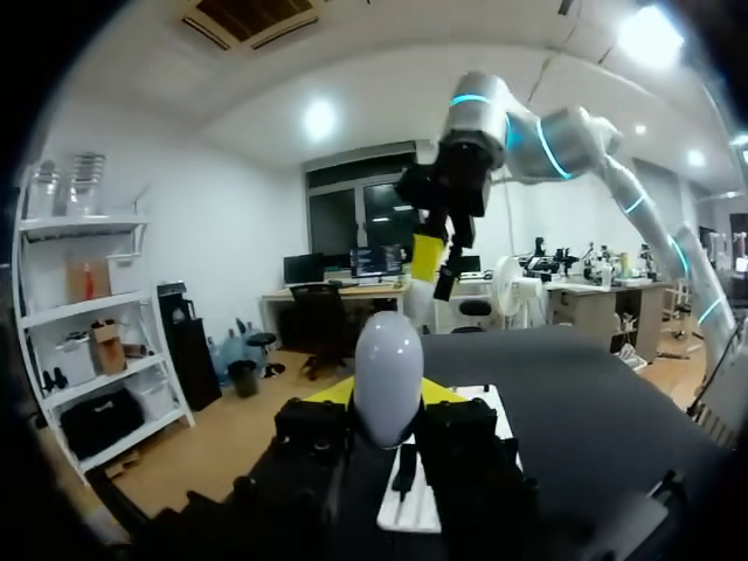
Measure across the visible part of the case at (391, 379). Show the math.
True size ≈ 2.5 cm
Endpoints: (354, 379), (422, 379)
Apparent size = 422 − 354 = 68 px
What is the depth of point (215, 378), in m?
1.61
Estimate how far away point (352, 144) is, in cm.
273.8
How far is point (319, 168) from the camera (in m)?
3.26
